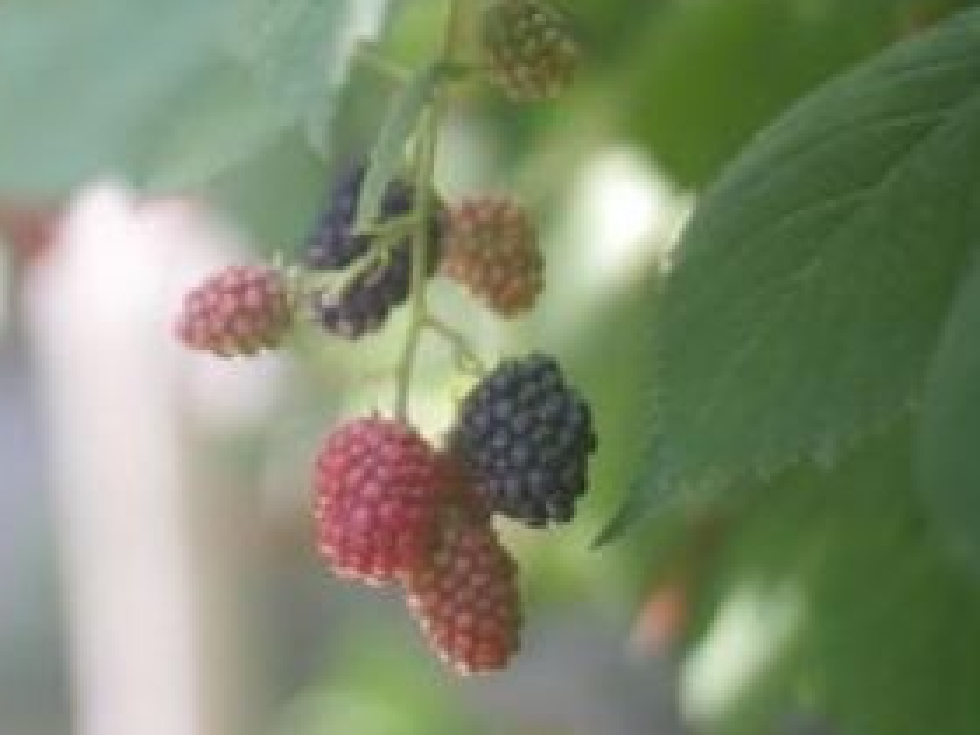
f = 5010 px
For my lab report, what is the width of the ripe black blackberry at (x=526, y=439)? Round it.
2 cm

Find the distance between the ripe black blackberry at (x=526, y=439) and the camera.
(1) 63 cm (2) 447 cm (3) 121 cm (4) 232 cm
1

